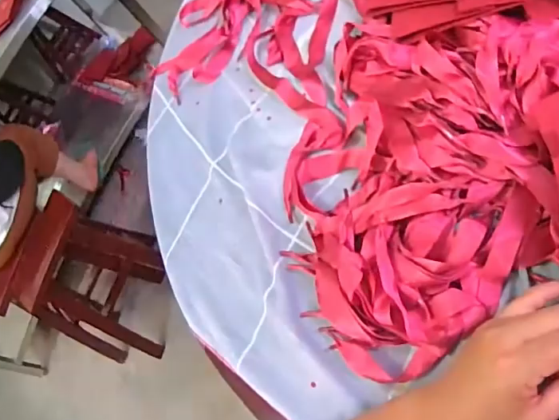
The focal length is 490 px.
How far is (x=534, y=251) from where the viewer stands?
355 mm

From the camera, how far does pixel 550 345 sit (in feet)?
0.790

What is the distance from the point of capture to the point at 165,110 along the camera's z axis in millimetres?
669

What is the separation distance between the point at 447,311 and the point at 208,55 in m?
0.479

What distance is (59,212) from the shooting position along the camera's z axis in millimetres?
1394

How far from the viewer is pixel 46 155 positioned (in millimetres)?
1613

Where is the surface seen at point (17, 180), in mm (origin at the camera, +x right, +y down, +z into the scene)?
(-822, -77, 1354)

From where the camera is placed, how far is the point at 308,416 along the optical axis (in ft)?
1.359

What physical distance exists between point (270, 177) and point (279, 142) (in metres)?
0.045

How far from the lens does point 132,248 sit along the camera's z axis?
1657 mm

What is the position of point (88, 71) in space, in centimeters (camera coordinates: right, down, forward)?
(-96.4, -62.8, 219.1)

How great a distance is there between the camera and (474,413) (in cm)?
26.1

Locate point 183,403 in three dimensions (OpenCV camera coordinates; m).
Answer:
(-0.352, 0.622, 1.523)

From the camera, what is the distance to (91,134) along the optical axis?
2.094 meters
